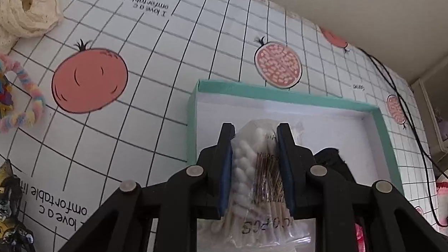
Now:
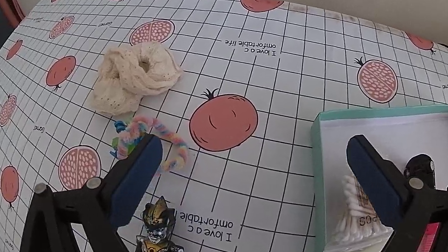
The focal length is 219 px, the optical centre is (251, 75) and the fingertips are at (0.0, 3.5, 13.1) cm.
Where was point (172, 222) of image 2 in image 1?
[16, 195]
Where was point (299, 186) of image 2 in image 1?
[167, 172]
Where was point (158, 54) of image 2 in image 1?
out of view
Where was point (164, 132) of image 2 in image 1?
[24, 80]
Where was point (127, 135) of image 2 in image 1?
out of view
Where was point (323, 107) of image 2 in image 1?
[207, 79]
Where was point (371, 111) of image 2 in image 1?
[265, 91]
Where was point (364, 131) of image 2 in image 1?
[255, 116]
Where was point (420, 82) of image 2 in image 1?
[328, 76]
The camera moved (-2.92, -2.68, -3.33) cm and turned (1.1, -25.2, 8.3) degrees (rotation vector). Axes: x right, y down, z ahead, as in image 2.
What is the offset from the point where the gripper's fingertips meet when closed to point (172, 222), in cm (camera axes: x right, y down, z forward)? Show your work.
In image 1: (16, 195)
Lens distortion: too large to triangulate
Estimated depth ≈ 13.7 cm
Right of the camera ≈ -6.3 cm
Down from the camera ≈ 11.7 cm
Offset = (right, down, depth) - fingertips = (-6.3, 11.7, 13.7) - (0.0, 3.5, 13.1) = (-6.3, 8.2, 0.6) cm
If I closed now, would that point be between the fingertips? no
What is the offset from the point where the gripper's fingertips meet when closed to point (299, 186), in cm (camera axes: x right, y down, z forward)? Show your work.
In image 1: (167, 172)
Lens distortion: too large to triangulate
Estimated depth ≈ 17.7 cm
Right of the camera ≈ 4.4 cm
Down from the camera ≈ 10.1 cm
Offset = (right, down, depth) - fingertips = (4.4, 10.1, 17.7) - (0.0, 3.5, 13.1) = (4.4, 6.6, 4.6) cm
If I closed now, would that point be between the fingertips? no
